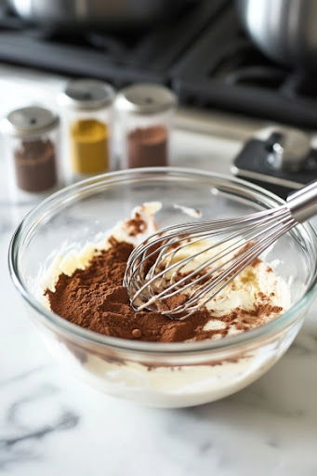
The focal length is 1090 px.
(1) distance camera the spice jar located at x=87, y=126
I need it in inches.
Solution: 38.2 inches
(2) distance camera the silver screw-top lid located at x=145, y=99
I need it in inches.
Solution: 37.6 inches
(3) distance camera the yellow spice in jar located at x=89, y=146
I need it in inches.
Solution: 37.8 inches
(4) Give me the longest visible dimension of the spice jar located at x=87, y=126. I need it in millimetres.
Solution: 85 millimetres
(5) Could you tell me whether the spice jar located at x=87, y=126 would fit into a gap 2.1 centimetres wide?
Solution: no
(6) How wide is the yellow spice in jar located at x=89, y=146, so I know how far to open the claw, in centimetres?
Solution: 3.3 centimetres
